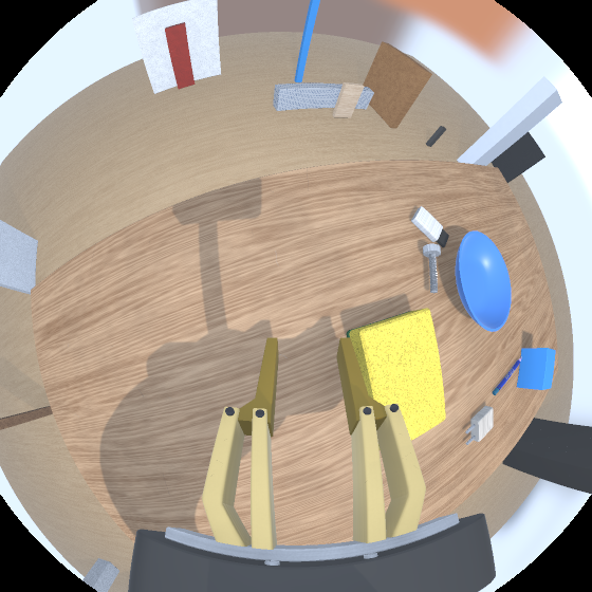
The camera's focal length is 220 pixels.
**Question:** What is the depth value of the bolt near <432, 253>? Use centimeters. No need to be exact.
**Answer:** 19 centimeters or so.

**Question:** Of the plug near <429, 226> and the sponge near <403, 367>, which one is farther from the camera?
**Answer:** The farther one is the plug.

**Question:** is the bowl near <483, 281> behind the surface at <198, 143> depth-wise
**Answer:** nope

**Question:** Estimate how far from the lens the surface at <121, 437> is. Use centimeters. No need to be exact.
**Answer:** I'd say 13 centimeters.

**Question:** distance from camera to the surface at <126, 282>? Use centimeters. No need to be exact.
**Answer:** The camera is 16 centimeters from the surface at <126, 282>.

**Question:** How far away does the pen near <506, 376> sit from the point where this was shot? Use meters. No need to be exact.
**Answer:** The camera is 0.19 meters from the pen near <506, 376>.

